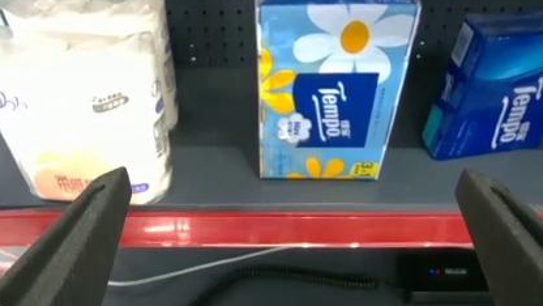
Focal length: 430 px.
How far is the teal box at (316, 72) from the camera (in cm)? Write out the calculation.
Physical size ~ 13.1 cm
Edge pixels: (258, 74), (404, 71)
Apparent size = sqrt((404 - 258)**2 + (74 - 71)**2) = 146 px
Depth = focal length * physical size / apparent size = 430 * 13.1 / 146 = 38.6 cm
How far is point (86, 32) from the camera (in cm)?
43.0
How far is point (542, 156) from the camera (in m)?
0.522
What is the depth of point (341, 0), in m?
0.348
